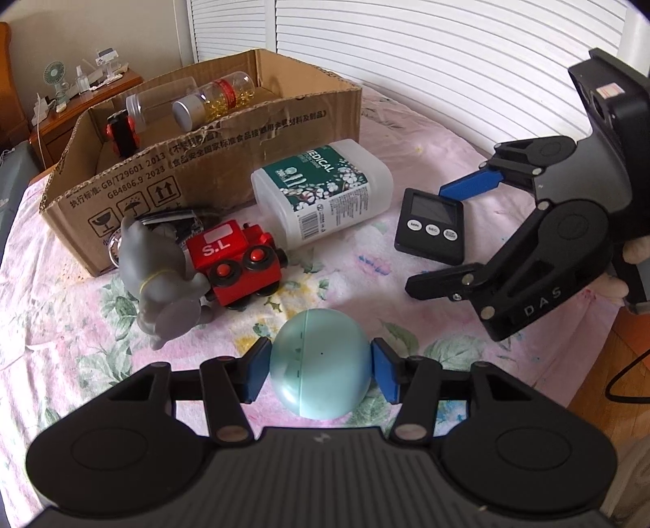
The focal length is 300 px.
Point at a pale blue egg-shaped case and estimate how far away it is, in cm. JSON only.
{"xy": [320, 365], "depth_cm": 12.7}
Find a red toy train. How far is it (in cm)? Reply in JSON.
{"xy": [233, 262], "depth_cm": 16.6}
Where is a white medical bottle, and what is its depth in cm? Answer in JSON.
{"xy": [325, 190], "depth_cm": 18.3}
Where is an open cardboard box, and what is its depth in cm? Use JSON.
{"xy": [226, 150], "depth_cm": 18.4}
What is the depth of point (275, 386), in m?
0.130
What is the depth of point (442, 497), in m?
0.040
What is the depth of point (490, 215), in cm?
23.1
